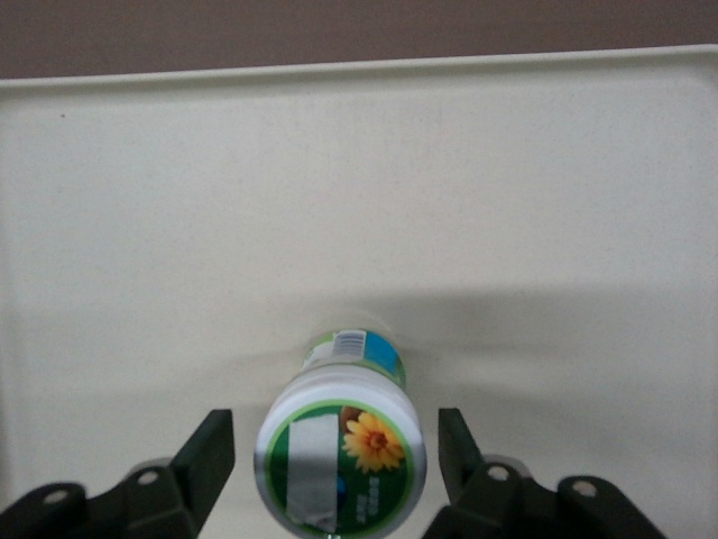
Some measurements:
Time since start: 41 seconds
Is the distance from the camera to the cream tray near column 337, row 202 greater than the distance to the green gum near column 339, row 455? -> Yes
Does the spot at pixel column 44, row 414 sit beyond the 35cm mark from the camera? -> No
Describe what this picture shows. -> A small white container with a green flower label lies in a pale tray between two black gripper fingers.
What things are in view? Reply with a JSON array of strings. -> ["white container with a green flower label", "pale tray", "two black gripper fingers", "brown surface beyond the tray"]
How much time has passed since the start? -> 41 seconds
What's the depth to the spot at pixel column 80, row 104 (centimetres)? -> 20.5cm
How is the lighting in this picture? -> The lighting is dim and soft, with blurred shadows on the pale surface.
